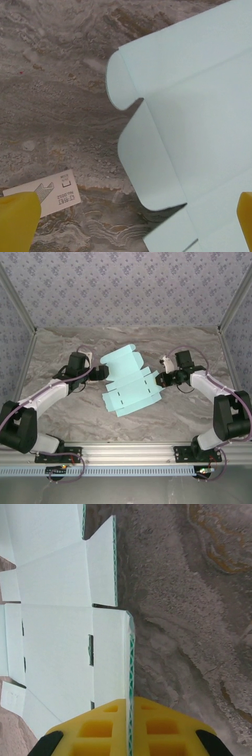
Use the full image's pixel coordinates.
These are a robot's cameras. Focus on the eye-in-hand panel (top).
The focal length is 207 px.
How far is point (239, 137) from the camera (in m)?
0.181
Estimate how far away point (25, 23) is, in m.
0.222
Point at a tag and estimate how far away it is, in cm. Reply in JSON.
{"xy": [51, 192], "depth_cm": 17.1}
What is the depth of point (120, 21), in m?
0.270
